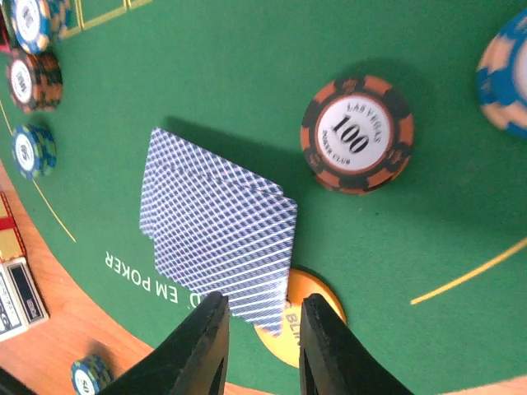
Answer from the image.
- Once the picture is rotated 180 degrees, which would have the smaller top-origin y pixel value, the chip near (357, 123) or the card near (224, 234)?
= the card
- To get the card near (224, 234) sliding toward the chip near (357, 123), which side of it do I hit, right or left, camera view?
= left
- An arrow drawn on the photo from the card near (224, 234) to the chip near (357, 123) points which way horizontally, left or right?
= right
